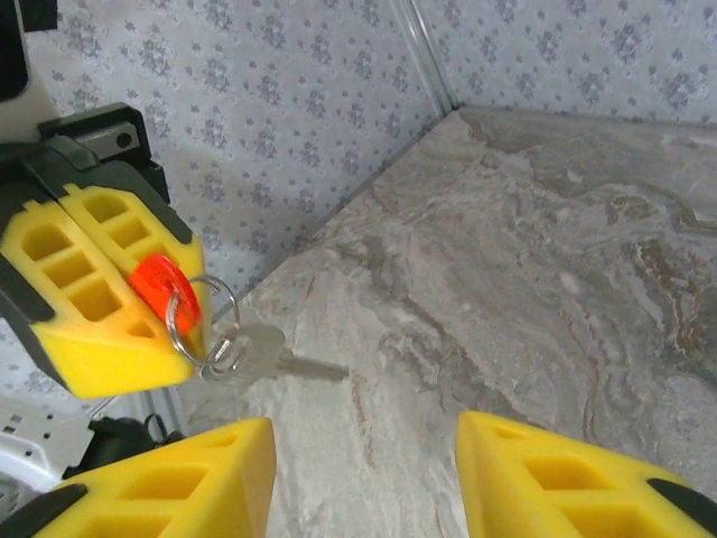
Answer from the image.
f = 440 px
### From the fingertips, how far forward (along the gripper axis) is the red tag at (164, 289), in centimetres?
3 centimetres.

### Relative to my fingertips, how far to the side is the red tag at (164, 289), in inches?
Left by 2 inches.

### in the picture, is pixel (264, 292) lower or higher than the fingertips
Higher.

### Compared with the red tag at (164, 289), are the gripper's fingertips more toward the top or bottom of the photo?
Bottom.

